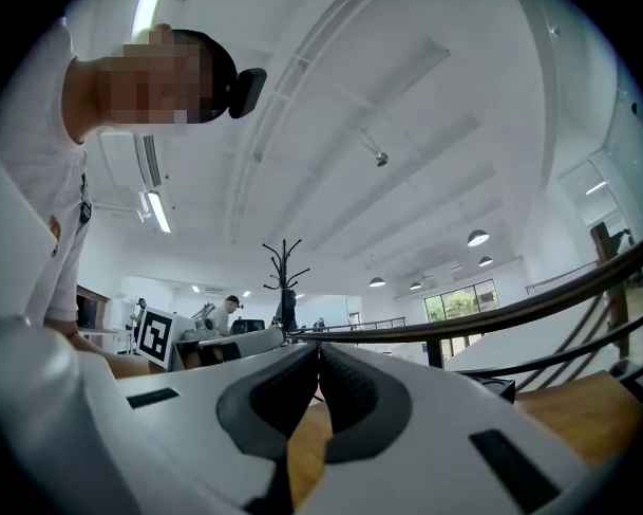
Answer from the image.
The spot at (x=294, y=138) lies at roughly 2.57 m from the camera.
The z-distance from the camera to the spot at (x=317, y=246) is 6.02 m.
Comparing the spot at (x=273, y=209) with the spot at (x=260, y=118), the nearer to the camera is the spot at (x=260, y=118).
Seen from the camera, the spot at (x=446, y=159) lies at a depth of 2.92 m.
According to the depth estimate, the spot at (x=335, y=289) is 6.63 m from the camera.
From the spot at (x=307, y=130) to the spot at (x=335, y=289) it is 5.59 m.
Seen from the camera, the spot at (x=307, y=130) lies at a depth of 2.47 m.
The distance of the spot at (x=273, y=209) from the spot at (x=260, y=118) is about 2.44 m.
